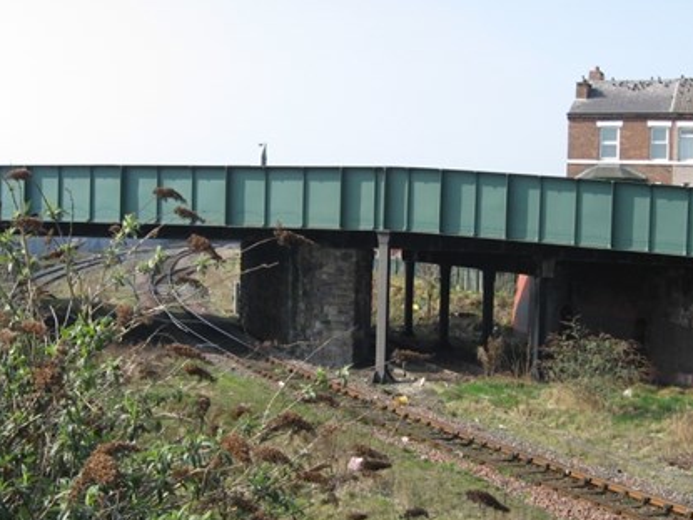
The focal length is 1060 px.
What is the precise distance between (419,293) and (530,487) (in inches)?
1177

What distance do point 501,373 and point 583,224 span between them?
4296 mm

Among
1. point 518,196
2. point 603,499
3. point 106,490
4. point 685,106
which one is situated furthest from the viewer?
point 685,106

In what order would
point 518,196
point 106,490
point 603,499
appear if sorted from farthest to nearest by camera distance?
1. point 518,196
2. point 603,499
3. point 106,490

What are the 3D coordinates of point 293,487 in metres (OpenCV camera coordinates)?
(-0.35, 1.50, 6.97)

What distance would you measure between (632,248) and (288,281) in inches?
385

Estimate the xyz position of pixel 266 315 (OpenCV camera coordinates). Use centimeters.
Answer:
(-250, 173, 3325)

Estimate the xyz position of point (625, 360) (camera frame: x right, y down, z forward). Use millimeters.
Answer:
(6431, 2310, 24302)

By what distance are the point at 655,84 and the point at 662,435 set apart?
27753 mm

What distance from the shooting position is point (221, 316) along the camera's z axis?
1620 inches

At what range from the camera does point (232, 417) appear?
674cm

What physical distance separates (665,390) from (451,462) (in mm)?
9377

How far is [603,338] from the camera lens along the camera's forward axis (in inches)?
993

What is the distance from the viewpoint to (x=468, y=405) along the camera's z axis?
22879 mm

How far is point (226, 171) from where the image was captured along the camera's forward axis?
2854 cm

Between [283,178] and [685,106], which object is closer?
[283,178]

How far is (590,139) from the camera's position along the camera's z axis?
4285cm

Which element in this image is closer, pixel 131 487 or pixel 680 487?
pixel 131 487

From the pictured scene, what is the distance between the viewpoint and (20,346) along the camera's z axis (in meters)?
6.58

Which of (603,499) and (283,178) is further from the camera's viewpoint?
(283,178)

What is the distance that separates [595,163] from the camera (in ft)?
140

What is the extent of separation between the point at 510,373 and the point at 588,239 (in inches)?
154

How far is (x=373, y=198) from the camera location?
88.9 feet
